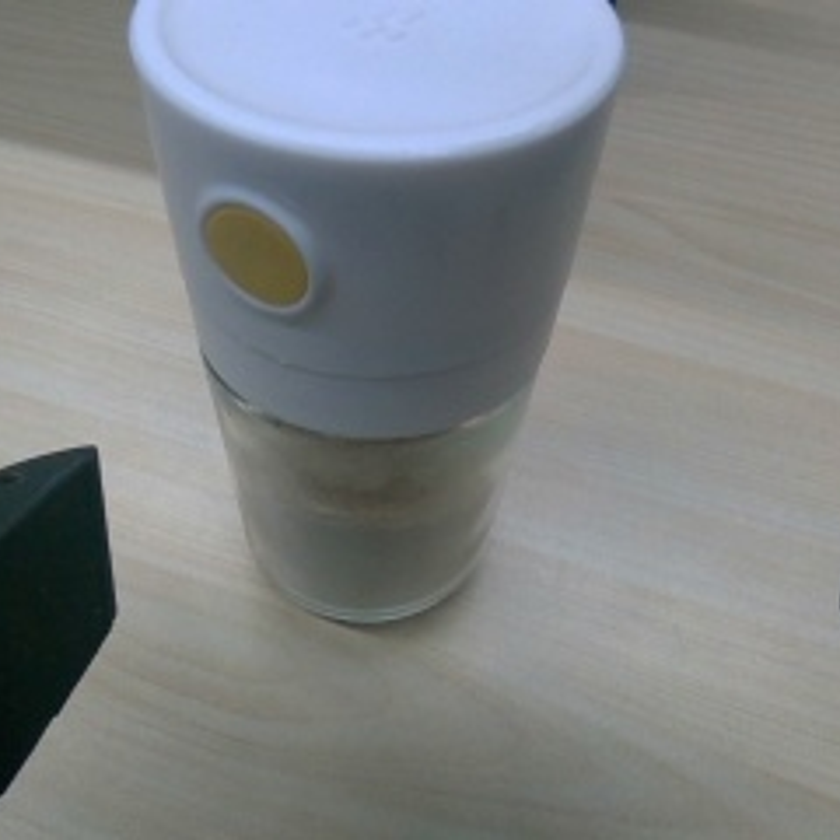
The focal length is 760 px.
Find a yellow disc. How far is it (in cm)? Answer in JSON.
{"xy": [253, 250], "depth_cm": 10.6}
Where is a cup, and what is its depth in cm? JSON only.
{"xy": [376, 131], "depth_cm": 9.4}
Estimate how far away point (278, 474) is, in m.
0.155
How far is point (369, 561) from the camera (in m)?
0.178
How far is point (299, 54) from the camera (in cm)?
10.5
